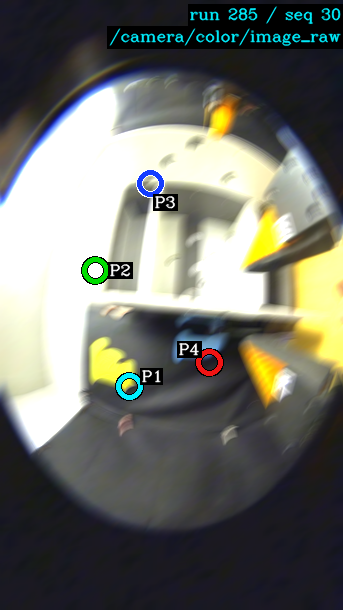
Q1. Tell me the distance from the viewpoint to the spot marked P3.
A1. roughly 45.8 cm

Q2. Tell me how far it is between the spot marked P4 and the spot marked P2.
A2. roughly 75.2 cm

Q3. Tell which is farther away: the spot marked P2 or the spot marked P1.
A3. the spot marked P1

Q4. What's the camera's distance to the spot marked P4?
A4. roughly 77.6 cm

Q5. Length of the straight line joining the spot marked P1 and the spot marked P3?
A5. roughly 99.1 cm

